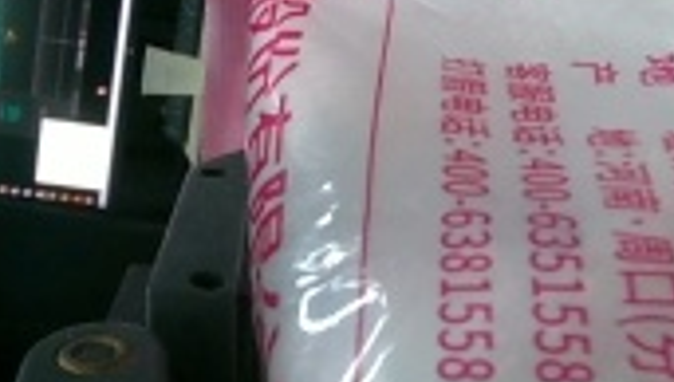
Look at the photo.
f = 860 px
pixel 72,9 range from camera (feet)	6
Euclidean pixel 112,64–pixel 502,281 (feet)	7
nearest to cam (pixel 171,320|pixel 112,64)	pixel 171,320
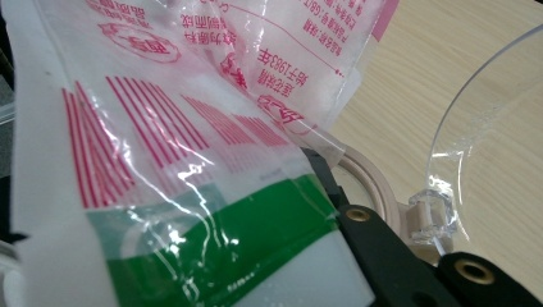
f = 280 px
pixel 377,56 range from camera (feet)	1
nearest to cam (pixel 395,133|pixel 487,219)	pixel 487,219
